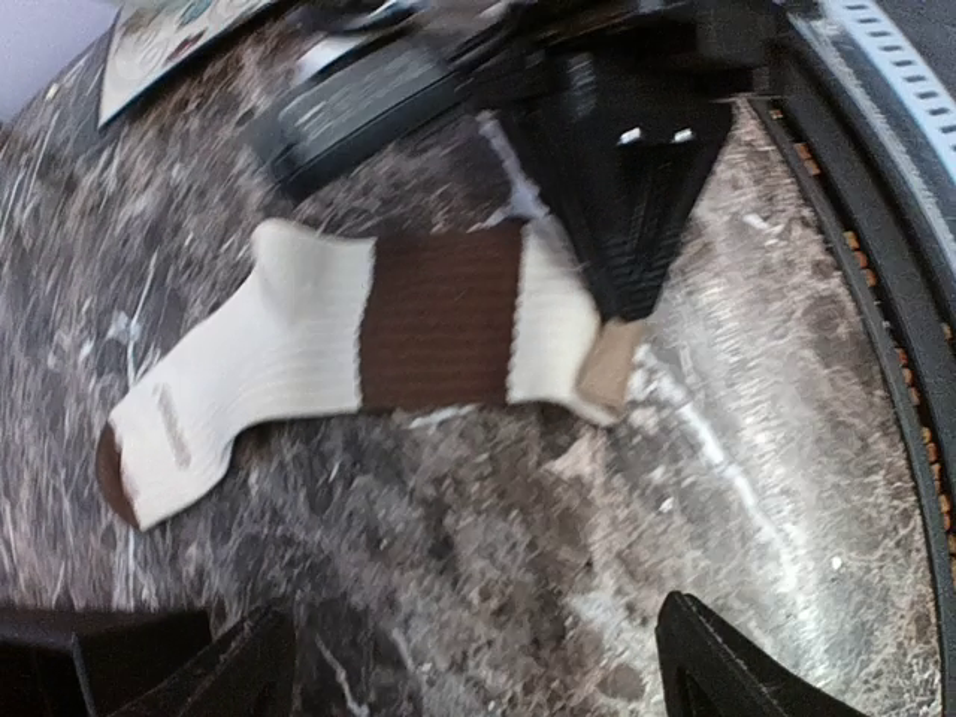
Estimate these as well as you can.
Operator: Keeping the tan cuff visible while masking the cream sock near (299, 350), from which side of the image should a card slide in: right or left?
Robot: left
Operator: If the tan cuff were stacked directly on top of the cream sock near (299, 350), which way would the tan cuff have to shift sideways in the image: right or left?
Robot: left
